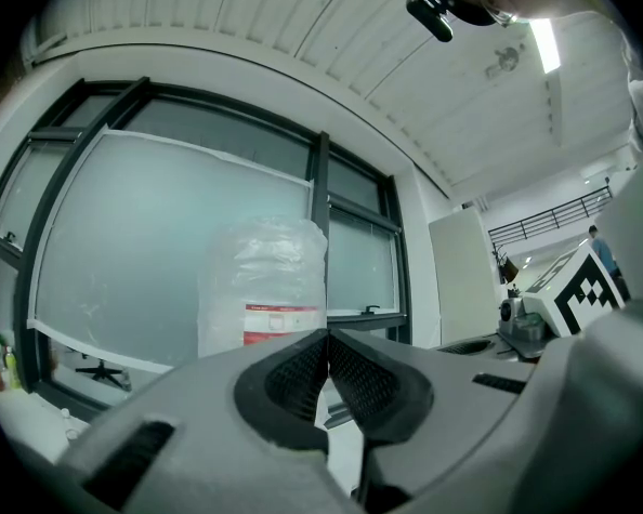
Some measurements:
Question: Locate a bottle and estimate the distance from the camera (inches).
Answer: (264, 289), 9.4 inches

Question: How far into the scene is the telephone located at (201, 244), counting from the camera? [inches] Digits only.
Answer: No telephone in view.

